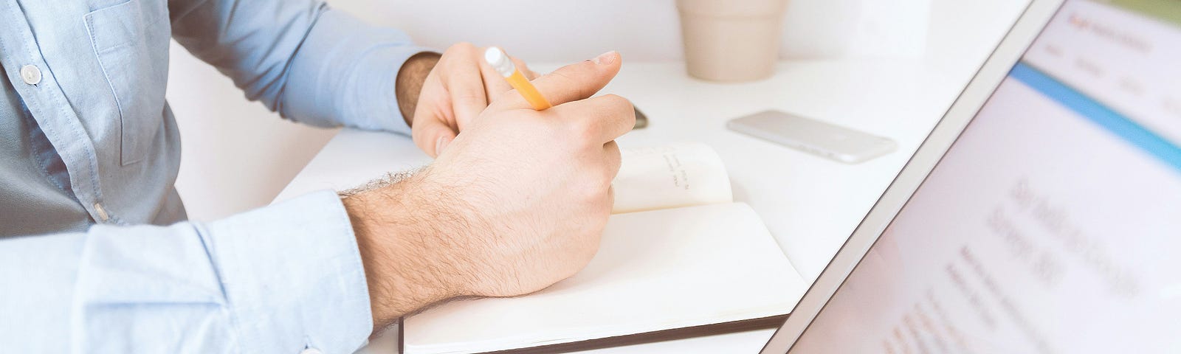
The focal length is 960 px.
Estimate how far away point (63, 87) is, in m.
0.555
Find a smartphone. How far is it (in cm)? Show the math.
Pixel: (813, 136)
Edge pixels: (726, 123), (897, 147)
Size in the image = √((897 - 726)² + (147 - 123)²) = 173 px
Real size ≈ 11.8 cm
Distance = focal length · real size / size in the image = 960 · 11.8 / 173 = 65.5 cm
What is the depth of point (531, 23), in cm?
93.8
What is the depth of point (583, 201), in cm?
45.0
